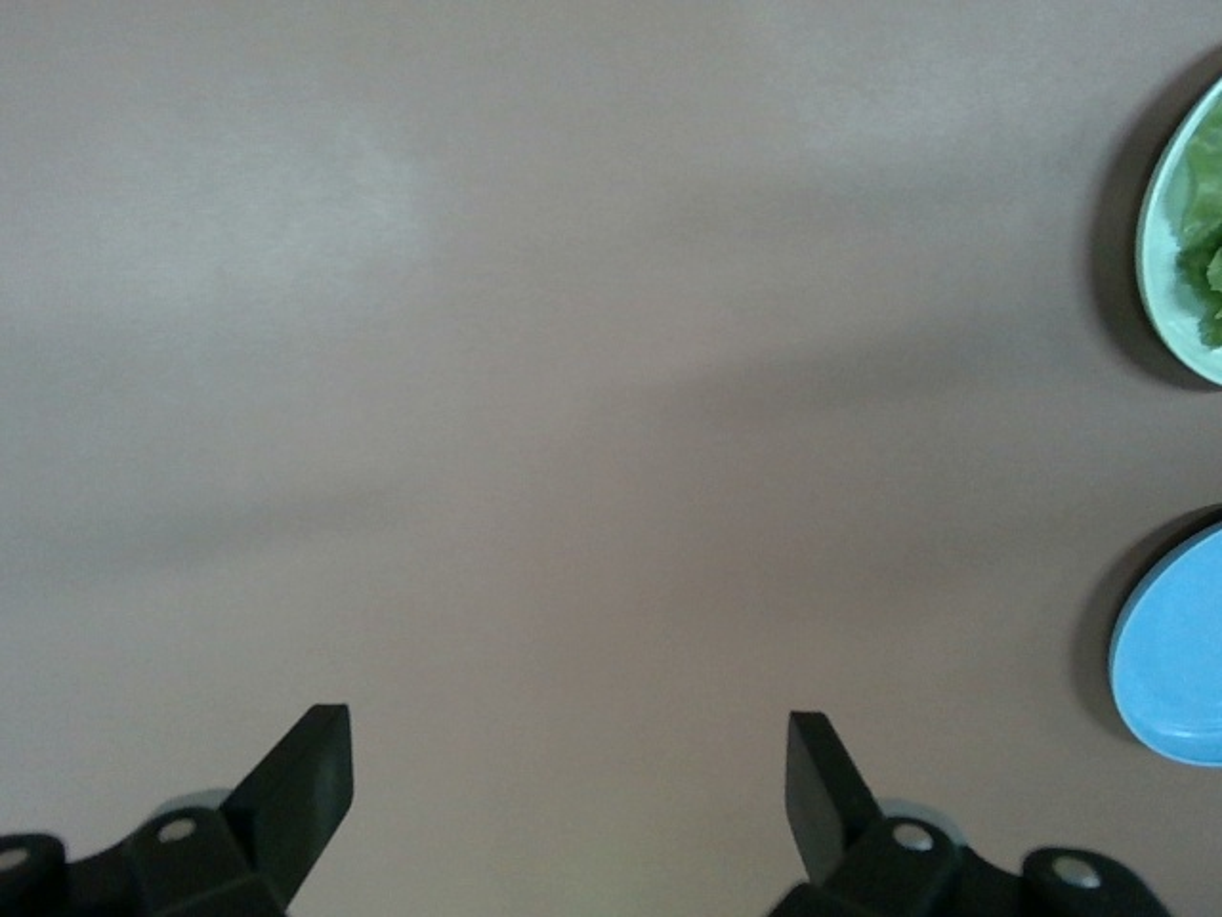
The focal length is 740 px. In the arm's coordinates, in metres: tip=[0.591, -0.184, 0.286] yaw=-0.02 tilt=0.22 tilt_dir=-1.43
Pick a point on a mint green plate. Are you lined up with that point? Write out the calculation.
Mint green plate: pixel (1173, 304)
Spot straight below the gripper: (581, 429)
Gap right in the picture ~ 0.335 m
Gap up in the picture ~ 0.068 m
Picture right, in the arm's axes = (cos(yaw), sin(yaw)) = (cos(-0.02), sin(-0.02)) = (1.000, -0.020)
Picture up, in the arm's axes = (-sin(yaw), cos(yaw)) = (0.020, 1.000)
Move = gap right * picture right + gap up * picture up = 0.335 * (1.000, -0.020) + 0.068 * (0.020, 1.000) = (0.336, 0.061) m
Target = tip + move = (0.591, -0.184) + (0.336, 0.061) = (0.927, -0.123) m
Length of the move = sqrt(0.336**2 + 0.061**2) = 0.341 m
Lined up (within 0.02 m)? 0.341 >= 0.02, so no
